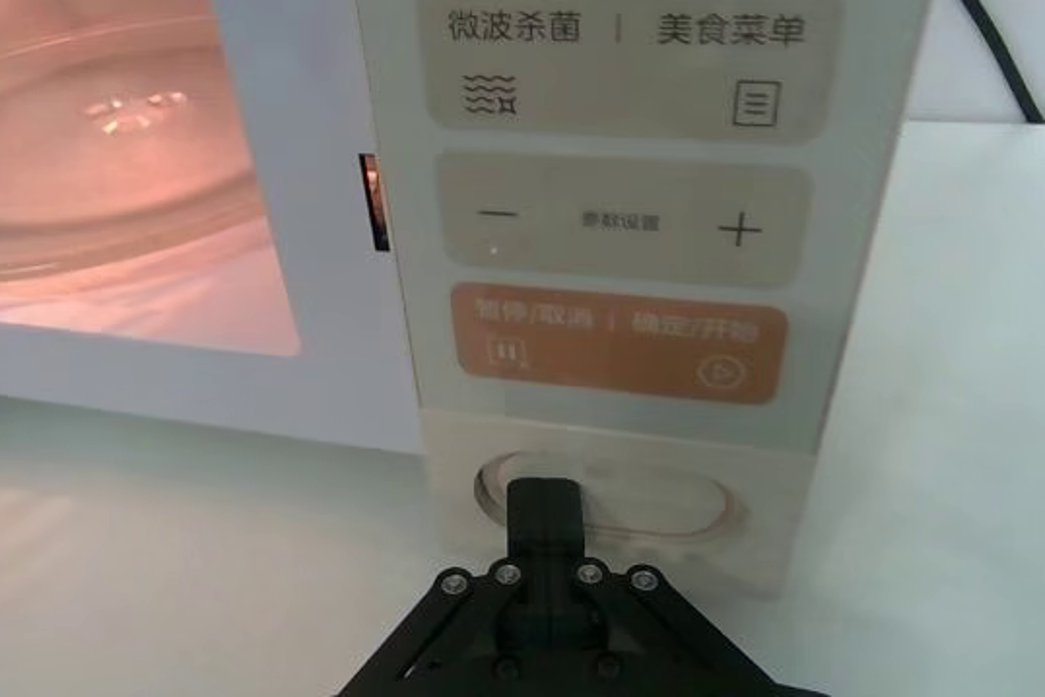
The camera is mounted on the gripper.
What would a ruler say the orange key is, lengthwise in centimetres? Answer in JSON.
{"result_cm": 6.0}
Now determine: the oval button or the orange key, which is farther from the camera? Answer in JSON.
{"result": "oval button"}
